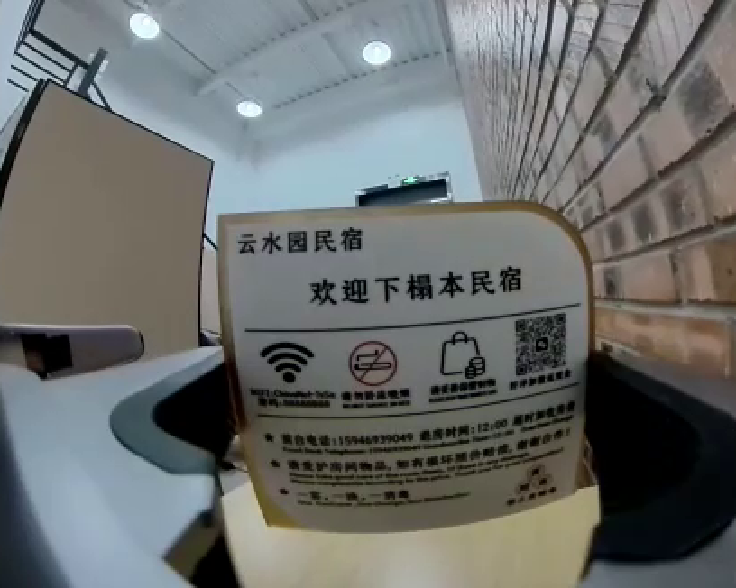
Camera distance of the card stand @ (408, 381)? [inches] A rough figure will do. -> Roughly 3in from the viewpoint.
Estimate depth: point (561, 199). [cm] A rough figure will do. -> I'd estimate 43cm.
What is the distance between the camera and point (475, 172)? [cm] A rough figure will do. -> 376cm or so.
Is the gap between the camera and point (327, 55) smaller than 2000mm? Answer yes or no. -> no
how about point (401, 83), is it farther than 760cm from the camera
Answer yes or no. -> no
